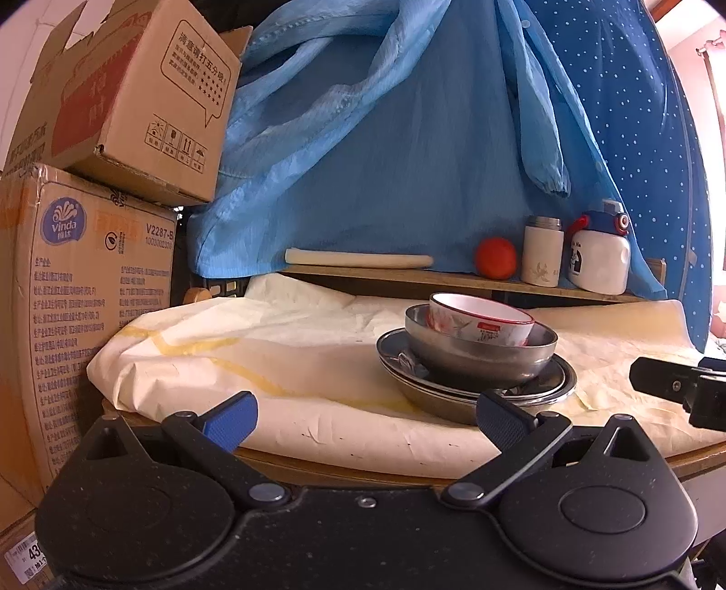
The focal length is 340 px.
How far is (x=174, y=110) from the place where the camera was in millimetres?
228

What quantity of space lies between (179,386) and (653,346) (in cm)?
60.1

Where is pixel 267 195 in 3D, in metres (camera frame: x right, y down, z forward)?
(-0.126, -0.154, 0.403)

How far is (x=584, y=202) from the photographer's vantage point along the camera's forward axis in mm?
485

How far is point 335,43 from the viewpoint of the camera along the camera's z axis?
363 mm

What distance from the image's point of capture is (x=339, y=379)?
262 millimetres

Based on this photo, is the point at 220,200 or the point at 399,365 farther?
the point at 220,200

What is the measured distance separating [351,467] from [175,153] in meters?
0.294

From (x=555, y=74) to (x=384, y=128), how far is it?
1.103 feet

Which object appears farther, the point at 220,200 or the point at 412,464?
the point at 220,200

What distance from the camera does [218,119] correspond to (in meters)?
0.300

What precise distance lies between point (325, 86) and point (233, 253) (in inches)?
10.61

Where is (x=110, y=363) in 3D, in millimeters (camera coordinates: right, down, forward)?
(-185, 34, 193)

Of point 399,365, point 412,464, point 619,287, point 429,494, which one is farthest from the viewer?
point 619,287

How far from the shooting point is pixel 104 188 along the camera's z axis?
0.209 metres

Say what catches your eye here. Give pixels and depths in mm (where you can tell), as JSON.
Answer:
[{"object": "boxes", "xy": [91, 282], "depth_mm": 210}, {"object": "bench", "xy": [282, 363], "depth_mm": 272}, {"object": "steel bowl", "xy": [477, 359], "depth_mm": 215}, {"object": "cream cloth", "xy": [254, 336]}, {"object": "white bowl", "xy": [481, 320], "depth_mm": 226}]

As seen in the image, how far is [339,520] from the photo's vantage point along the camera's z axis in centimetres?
5.3

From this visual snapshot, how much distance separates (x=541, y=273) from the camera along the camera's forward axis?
46.8cm
